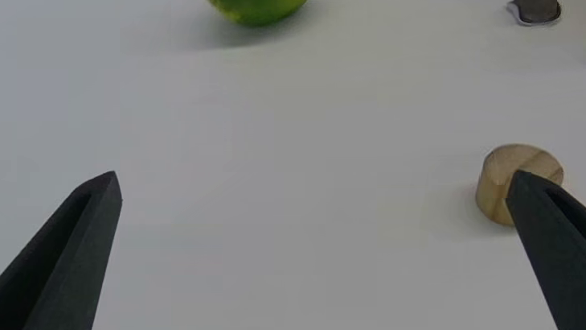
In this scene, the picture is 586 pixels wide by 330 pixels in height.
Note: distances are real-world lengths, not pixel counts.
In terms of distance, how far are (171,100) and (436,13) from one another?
0.19 m

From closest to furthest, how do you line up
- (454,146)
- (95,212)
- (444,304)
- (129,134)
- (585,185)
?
(95,212), (444,304), (585,185), (454,146), (129,134)

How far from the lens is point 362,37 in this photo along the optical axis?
357 mm

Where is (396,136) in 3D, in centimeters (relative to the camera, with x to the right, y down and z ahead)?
(5.4, -1.5, 27.7)

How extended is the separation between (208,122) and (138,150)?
1.68 inches

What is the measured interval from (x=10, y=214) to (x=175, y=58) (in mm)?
154

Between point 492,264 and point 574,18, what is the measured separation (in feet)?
0.72

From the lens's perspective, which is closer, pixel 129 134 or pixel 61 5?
pixel 129 134

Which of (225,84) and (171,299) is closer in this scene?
(171,299)

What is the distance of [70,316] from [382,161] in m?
0.20

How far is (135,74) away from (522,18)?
0.26 m

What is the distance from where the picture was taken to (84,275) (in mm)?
93

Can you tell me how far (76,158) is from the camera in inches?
11.34

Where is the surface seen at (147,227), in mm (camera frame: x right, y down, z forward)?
(-69, 30, 244)

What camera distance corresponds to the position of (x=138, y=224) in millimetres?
246

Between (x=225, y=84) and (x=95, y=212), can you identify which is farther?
(x=225, y=84)

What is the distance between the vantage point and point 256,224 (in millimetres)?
239

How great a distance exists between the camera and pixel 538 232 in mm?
108

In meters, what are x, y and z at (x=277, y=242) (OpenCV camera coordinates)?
(-0.007, 0.035, 0.230)

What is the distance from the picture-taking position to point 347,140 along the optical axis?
10.96 inches

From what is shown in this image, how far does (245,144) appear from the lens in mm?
284

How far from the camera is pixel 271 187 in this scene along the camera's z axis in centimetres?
25.7

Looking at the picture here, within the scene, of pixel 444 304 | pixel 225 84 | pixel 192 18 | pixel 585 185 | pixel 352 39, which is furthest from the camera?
pixel 192 18
